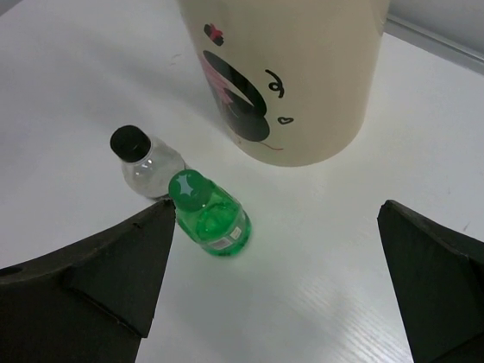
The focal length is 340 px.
hand lateral shift for the black cap at (x=131, y=144) ... Left: 12.5 cm
the green bottle at (x=211, y=216) sideways distance from gripper ... Left: 5.6 cm
the green bottle at (x=211, y=216) offset from the fingertips along pointing direction ... 7.2 cm
the black cap at (x=131, y=144) depth from viewpoint ... 29.0 cm
